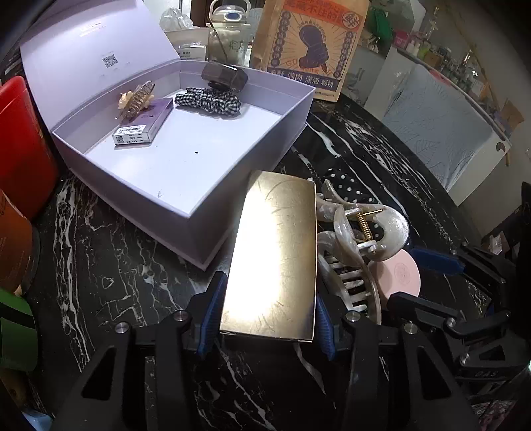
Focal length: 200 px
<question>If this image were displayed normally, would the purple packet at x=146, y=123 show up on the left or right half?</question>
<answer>left</answer>
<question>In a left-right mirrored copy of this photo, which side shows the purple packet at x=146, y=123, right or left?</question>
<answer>right</answer>
